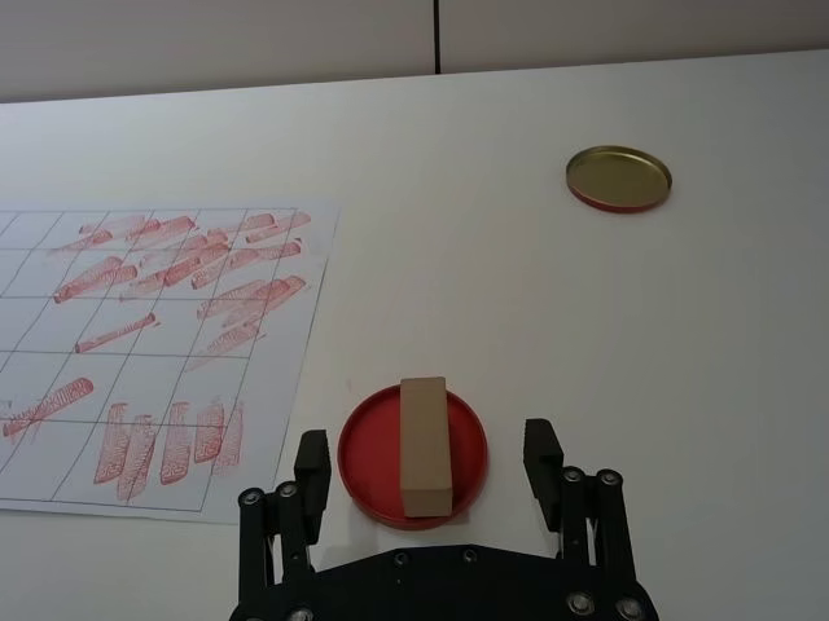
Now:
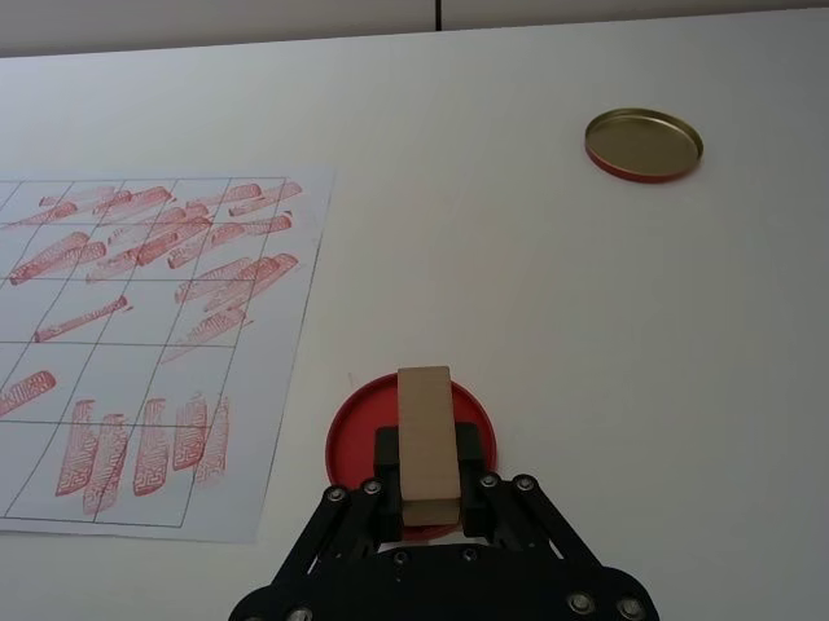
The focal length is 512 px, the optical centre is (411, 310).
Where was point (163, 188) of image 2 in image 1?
[188, 217]
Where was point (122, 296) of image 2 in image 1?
[151, 313]
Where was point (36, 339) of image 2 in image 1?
[77, 350]
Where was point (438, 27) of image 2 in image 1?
[437, 70]
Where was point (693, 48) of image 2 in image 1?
[669, 90]
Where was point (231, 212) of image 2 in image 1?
[247, 239]
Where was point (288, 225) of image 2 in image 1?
[297, 251]
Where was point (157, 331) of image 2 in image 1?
[181, 344]
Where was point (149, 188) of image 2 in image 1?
[175, 217]
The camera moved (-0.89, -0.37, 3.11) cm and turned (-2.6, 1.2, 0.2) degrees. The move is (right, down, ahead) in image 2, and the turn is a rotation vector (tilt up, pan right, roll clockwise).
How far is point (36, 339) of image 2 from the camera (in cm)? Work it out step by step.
Same point in image 1: (77, 350)
Lens distortion: small
Corrected for the turn = (77, 350) rotated by (2.6, -1.2, -0.2) degrees = (62, 328)
Shift in x = 62 - 36 = 26 px
Pixels from centre = 62 - 411 = -349 px
Depth = (focal length * move right - pixels from centre * move ahead) / shift = (512 * (-0.89) - (-349) * 3.11) / 26 = (-455.68 - (-1085.39)) / 26 = 629.71 / 26 = 24.2 cm
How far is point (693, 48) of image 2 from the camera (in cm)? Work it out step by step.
Same point in image 1: (669, 90)
Lens distortion: small
Corrected for the turn = (669, 90) rotated by (2.6, -1.2, -0.2) degrees = (660, 63)
Shift in x = 660 - 693 = -33 px
Pixels from centre = 660 - 411 = 249 px
Depth = (focal length * move right - pixels from centre * move ahead) / shift = (512 * (-0.89) - 249 * 3.11) / (-33) = (-455.68 - 774.39) / (-33) = -1230.07 / (-33) = 37.3 cm
